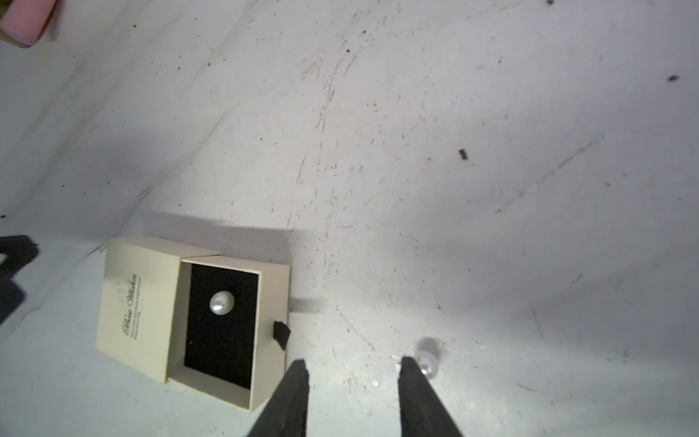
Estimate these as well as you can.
Checking: how far is the point at 305,297 from the point at 620,56? Measure in cm. Tell me briefly.
Roughly 20.4 cm in a straight line.
Give me the range from the camera to the point at 305,297. Measure in cm. Tell me briefly.
Maybe 18.2 cm.
The point at 289,432 — depth? Measure in cm. Tell me briefly.
Roughly 7.1 cm from the viewpoint.
Range to the point at 480,109? Measure in cm. Answer in a sentence.
It's 14.7 cm away.
Which one is more in the foreground, the point at 509,226 or the point at 56,405? Answer in a sentence.
The point at 509,226 sits closer.
